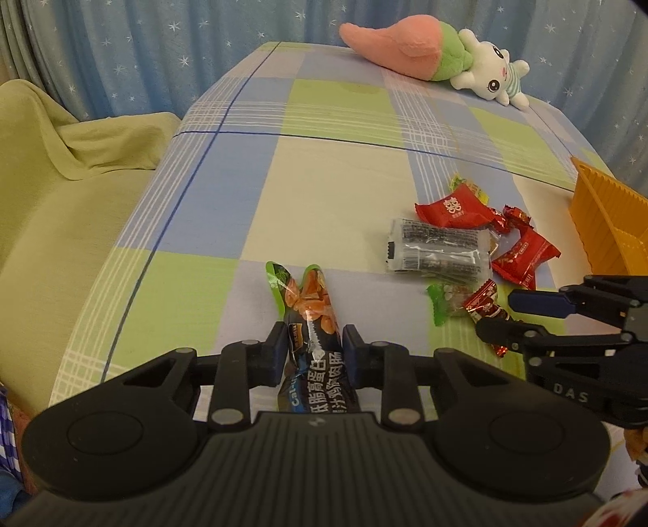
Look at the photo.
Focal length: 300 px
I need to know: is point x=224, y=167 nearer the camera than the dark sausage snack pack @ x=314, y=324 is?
No.
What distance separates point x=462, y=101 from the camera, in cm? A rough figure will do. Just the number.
44
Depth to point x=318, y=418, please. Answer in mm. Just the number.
61
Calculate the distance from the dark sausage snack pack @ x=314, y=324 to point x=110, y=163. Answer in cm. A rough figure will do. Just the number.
97
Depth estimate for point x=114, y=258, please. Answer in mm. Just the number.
221
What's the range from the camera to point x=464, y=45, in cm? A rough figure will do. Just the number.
41
